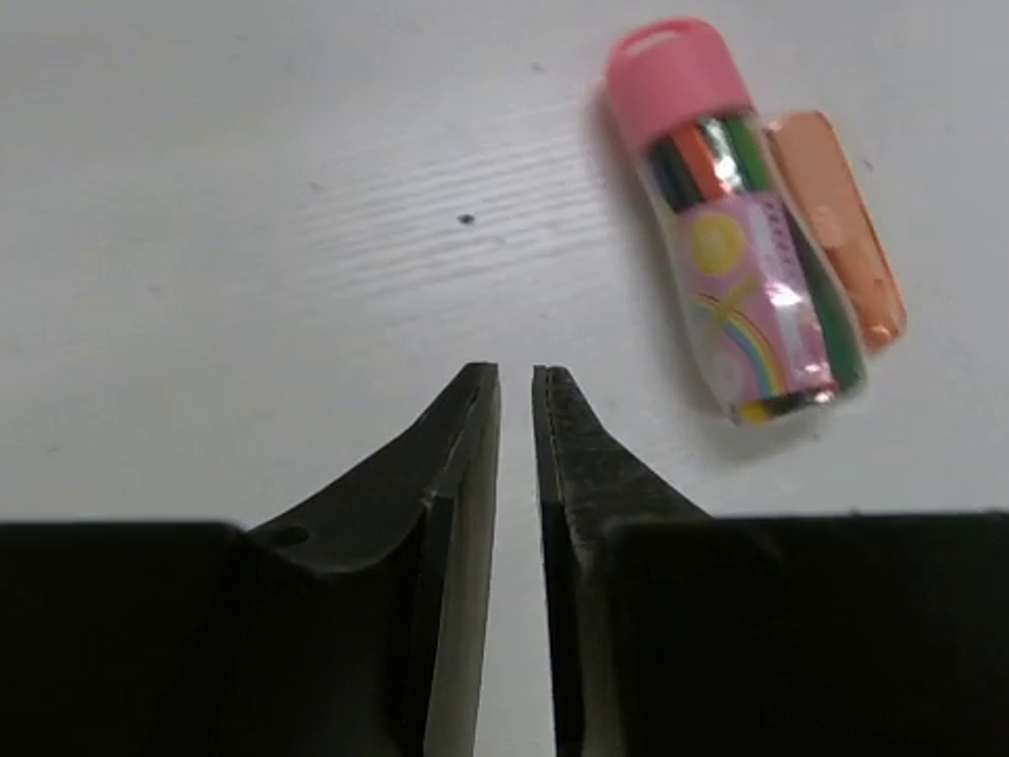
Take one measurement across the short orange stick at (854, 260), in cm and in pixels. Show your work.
True span ≈ 8.5 cm
Endpoints: (790, 115), (892, 344)
Span in pixels = √((892 − 790)² + (344 − 115)²) = 251 px
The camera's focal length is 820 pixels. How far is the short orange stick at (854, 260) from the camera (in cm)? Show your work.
Distance from the camera = focal length × true span / span in pixels = 820 × 8.5 / 251 = 27.8 cm
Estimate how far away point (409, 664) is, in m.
0.067
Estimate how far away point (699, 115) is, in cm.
24.6
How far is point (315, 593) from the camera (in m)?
0.044
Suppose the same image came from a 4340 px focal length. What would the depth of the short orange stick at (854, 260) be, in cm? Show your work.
Distance from the camera = focal length × true span / span in pixels = 4340 × 8.5 / 251 = 147.0 cm
